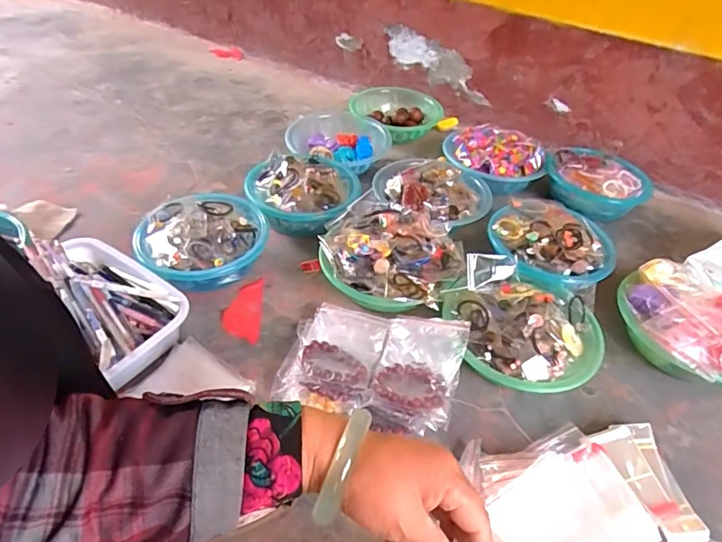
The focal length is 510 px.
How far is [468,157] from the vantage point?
1.13 m

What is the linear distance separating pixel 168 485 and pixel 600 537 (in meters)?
0.52

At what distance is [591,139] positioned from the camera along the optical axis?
124.8 cm

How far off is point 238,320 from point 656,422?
66.6 centimetres

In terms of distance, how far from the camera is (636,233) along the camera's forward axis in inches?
42.90

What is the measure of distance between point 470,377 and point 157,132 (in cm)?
102.5

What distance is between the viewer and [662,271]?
2.776ft

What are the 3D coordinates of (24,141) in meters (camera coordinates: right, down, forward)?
(-0.845, -0.325, 1.279)

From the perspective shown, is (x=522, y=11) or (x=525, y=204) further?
(x=522, y=11)

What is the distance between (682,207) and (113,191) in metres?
1.30

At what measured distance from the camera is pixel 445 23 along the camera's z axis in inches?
49.14

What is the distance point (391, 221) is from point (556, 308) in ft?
1.00

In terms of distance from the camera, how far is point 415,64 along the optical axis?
137.6cm

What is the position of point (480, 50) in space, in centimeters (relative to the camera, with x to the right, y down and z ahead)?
(29.5, -54.3, 125.2)

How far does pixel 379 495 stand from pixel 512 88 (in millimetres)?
1170

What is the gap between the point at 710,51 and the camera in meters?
1.03

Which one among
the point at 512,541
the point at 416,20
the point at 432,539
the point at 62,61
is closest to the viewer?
the point at 432,539

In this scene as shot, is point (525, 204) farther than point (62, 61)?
No

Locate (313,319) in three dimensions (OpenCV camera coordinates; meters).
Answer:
(-0.078, 0.079, 0.833)

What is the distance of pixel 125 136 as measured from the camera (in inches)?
50.69

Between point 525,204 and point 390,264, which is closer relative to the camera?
point 390,264

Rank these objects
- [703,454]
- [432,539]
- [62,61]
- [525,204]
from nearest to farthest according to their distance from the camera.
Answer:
[432,539]
[703,454]
[525,204]
[62,61]

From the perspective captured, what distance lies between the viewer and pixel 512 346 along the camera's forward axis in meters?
0.76
